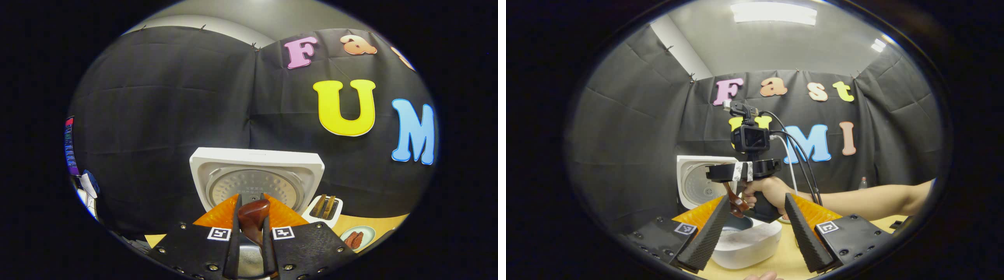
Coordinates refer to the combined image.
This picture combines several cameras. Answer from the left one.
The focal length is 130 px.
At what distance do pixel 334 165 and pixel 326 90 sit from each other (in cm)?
40.4

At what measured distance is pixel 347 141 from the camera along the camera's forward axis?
0.42 meters

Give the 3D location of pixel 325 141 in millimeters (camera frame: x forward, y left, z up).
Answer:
(498, -351, 6)

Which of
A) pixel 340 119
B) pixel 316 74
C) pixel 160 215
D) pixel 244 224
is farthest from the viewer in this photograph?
pixel 160 215

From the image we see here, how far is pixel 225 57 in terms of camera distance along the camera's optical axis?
721 mm

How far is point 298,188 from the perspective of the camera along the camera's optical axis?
17.7 centimetres

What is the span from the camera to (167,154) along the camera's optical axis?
0.69 m

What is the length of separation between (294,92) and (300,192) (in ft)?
2.03

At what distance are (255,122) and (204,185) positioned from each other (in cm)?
71.1

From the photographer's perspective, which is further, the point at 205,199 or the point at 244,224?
the point at 205,199

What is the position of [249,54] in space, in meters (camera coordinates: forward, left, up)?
(0.827, 0.004, 0.859)

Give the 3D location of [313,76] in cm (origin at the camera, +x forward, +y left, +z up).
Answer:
(51.2, -34.0, 39.9)

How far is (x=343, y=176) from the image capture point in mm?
426

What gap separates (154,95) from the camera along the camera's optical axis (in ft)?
1.96

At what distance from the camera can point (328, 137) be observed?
486 millimetres

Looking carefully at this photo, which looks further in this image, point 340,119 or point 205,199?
point 340,119

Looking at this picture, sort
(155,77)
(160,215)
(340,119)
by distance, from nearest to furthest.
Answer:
(340,119) < (155,77) < (160,215)

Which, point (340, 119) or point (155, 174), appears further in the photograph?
point (155, 174)

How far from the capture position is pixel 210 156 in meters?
0.16

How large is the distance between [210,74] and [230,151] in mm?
779

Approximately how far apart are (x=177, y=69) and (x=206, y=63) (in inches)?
9.03

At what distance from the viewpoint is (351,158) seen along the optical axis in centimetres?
40.3

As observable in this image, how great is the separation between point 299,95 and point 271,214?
2.153 ft
